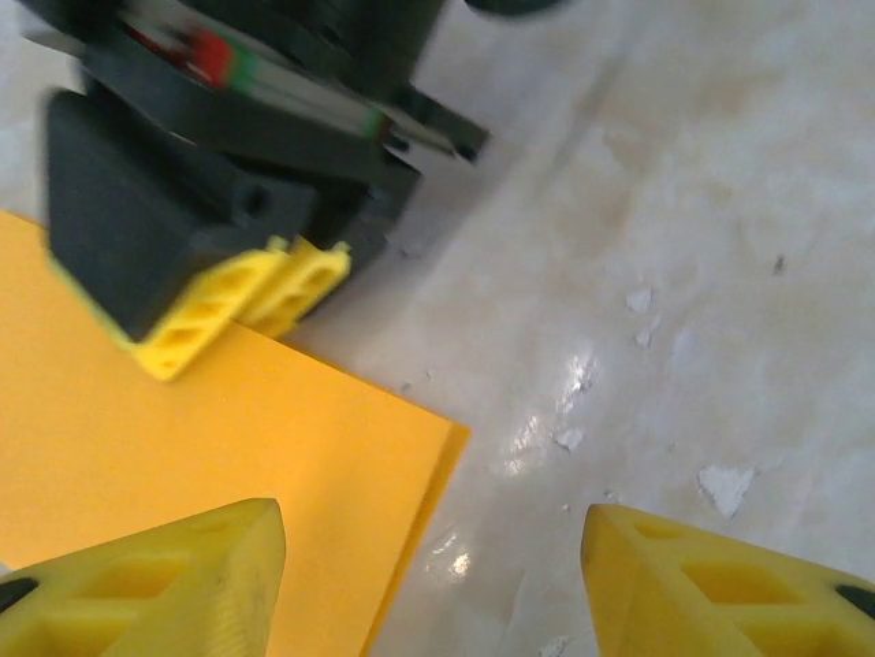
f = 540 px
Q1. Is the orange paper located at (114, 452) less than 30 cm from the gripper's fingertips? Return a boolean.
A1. True

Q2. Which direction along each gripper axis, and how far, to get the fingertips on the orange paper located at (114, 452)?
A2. 9.4 cm to the left, then 2.9 cm down, then 5.6 cm forward

